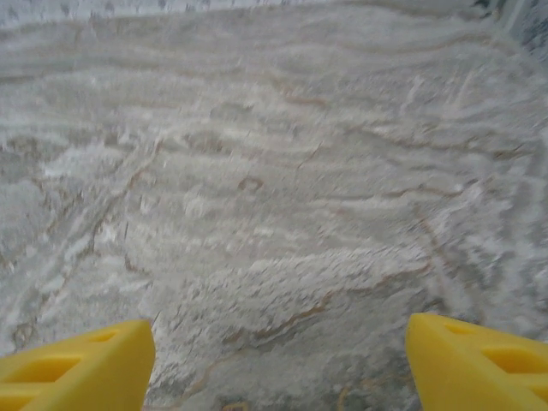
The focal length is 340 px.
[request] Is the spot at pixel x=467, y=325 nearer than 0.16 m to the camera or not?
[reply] yes
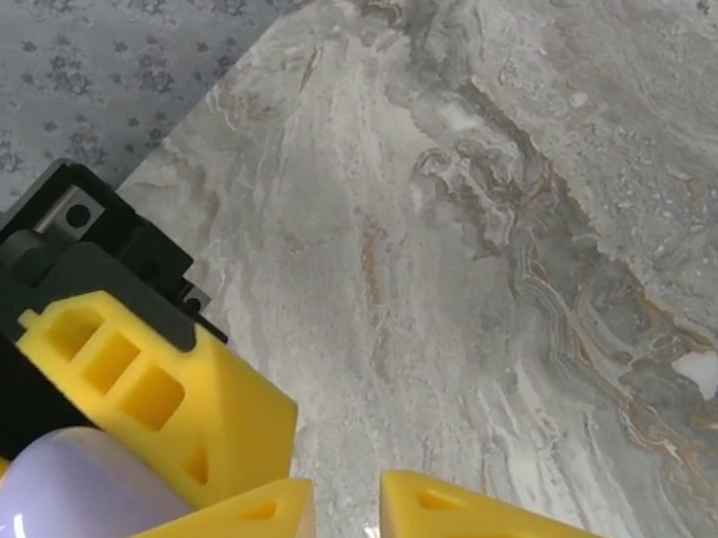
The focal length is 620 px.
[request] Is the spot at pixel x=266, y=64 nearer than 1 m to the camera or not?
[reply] yes
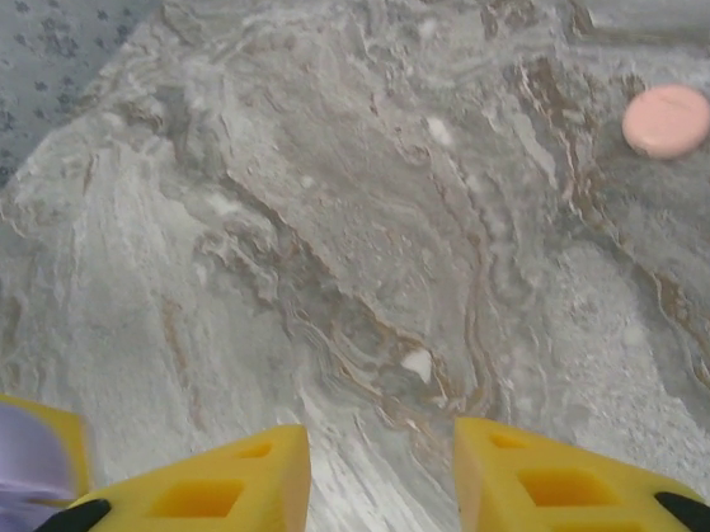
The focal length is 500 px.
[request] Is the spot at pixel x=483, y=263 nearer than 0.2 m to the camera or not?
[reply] no
